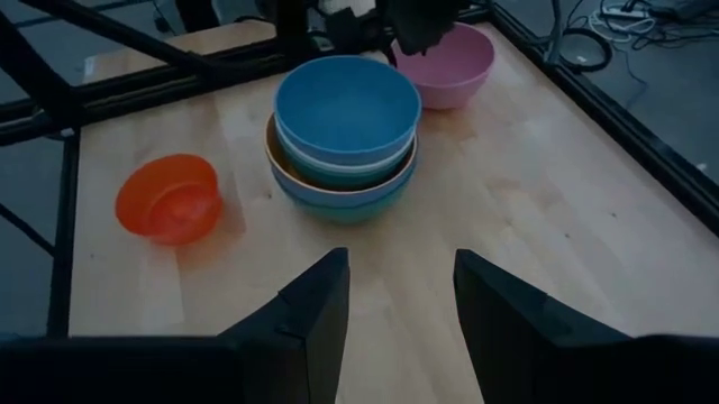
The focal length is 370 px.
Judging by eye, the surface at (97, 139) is 54.7 centimetres from the camera.
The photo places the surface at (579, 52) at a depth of 183.8 centimetres.
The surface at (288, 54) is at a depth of 60.6 centimetres.
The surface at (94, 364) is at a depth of 3.7 centimetres.
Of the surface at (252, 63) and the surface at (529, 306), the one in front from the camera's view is the surface at (529, 306).
